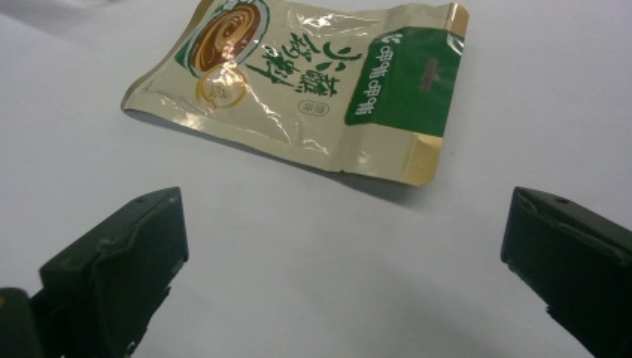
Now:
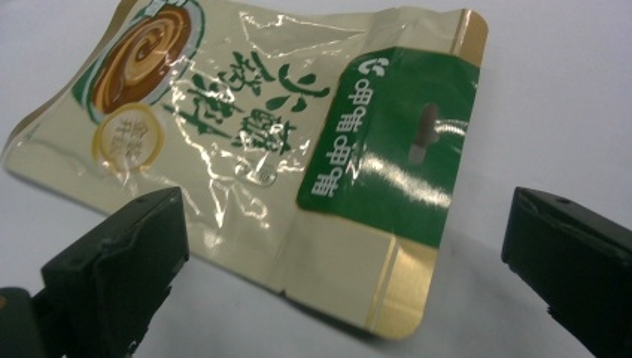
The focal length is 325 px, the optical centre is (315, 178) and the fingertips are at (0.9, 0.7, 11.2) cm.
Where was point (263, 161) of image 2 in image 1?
[318, 101]
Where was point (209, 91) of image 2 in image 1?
[276, 57]
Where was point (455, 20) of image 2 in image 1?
[446, 9]
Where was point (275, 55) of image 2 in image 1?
[320, 35]
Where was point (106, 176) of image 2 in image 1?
[207, 111]
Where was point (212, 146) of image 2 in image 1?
[282, 91]
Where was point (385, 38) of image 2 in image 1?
[397, 22]
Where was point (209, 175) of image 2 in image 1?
[281, 109]
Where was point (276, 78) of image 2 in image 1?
[321, 51]
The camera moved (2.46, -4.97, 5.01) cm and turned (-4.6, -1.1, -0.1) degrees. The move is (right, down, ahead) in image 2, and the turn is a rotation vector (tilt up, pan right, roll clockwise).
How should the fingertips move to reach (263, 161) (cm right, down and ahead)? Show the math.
In image 1: (318, 101)
Lens distortion: small
Without the rotation = (318, 101) rotated by (4.6, 1.1, 0.1) degrees = (325, 73)
Disparity in y = 73 - 161 = -88 px
Pixels from centre = 73 - 178 = -105 px
Depth = (focal length * move down - pixels from centre * move ahead) / disparity = (325 * (-4.97) - (-105) * 5.01) / (-88) = (-1615.25 - (-526.05)) / (-88) = -1089.2 / (-88) = 12.4 cm
Right of the camera = (x - centre x) * depth / focal length = (263 - 315) * 12.4 / 325 = -2.0 cm
Down from the camera = (y - centre y) * depth / focal length = (161 - 178) * 12.4 / 325 = -0.6 cm
Offset = (right, down, depth) - fingertips = (-2.0, -0.6, 12.4) - (0.9, 0.7, 11.2) = (-2.9, -1.3, 1.2) cm
Between the fingers? no
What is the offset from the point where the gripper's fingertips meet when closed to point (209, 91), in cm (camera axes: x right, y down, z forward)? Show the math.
In image 1: (276, 57)
Lens distortion: small
Without the rotation = (276, 57) rotated by (4.6, 1.1, 0.1) degrees = (281, 27)
Disparity in x = 281 - 209 = 72 px
Pixels from centre = 281 - 315 = -34 px
Depth = (focal length * move right - pixels from centre * move ahead) / disparity = (325 * 2.46 - (-34) * 5.01) / 72 = (799.5 - (-170.34)) / 72 = 969.84 / 72 = 13.5 cm
Right of the camera = (x - centre x) * depth / focal length = (209 - 315) * 13.5 / 325 = -4.4 cm
Down from the camera = (y - centre y) * depth / focal length = (91 - 178) * 13.5 / 325 = -3.6 cm
Offset = (right, down, depth) - fingertips = (-4.4, -3.6, 13.5) - (0.9, 0.7, 11.2) = (-5.3, -4.3, 2.3) cm
Between the fingers? no
